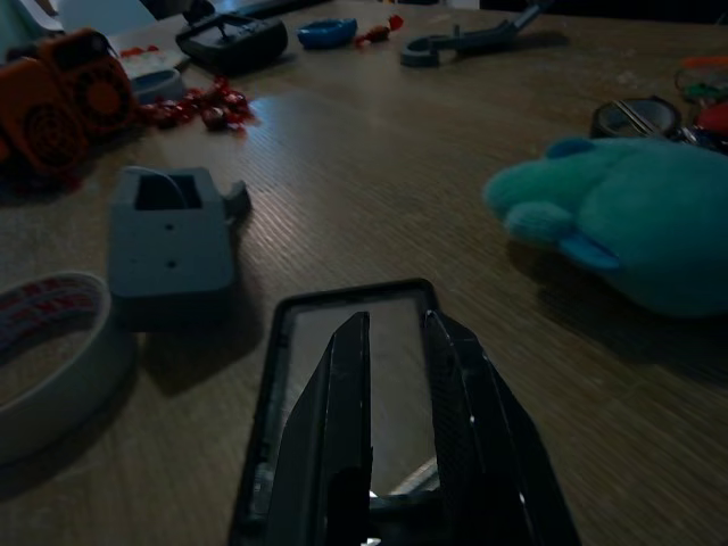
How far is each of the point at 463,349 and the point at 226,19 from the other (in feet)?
2.056

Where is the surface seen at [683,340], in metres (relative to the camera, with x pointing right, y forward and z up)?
(0.108, 0.151, -0.022)

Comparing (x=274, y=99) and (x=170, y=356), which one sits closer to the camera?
(x=170, y=356)

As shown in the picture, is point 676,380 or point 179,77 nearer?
point 676,380

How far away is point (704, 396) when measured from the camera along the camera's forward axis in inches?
5.32

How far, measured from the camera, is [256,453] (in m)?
0.146

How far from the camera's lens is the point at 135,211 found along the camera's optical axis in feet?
0.622

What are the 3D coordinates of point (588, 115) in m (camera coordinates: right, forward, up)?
(0.141, 0.281, 0.102)

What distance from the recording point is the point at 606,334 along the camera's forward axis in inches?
6.21

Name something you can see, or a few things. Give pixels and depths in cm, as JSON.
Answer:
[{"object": "grey block", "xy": [171, 239], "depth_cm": 18.5}]

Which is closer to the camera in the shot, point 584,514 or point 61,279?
point 584,514

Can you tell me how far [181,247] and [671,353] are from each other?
18.5cm

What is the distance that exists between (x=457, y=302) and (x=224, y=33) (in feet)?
1.472

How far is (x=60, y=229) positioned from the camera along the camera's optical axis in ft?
0.961

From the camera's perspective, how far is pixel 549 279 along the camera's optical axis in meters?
0.183

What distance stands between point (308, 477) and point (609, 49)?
0.420 metres

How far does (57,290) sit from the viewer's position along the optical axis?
21.0cm

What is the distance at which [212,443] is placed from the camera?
0.153 meters
